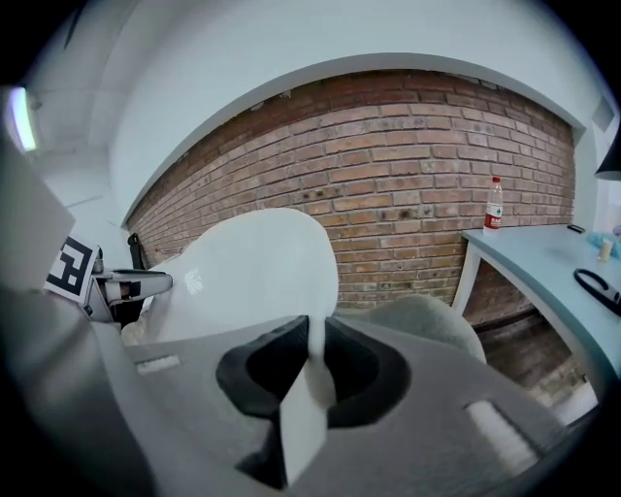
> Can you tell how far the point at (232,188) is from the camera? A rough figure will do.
70 centimeters
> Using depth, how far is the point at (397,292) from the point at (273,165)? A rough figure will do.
85 centimeters
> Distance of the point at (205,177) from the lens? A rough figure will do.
72 centimeters
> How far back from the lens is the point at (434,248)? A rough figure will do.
54 centimeters
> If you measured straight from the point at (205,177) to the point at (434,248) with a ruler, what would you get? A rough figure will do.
127 centimeters
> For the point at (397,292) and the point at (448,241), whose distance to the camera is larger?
The point at (397,292)
